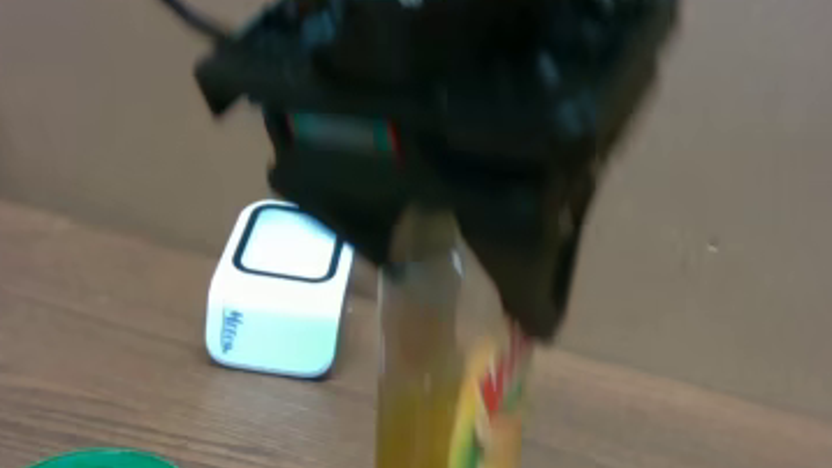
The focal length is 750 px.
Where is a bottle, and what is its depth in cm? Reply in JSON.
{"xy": [455, 348], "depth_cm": 21.2}
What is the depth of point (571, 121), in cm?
14.0
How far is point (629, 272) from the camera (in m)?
0.60
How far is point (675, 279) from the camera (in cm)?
59.3
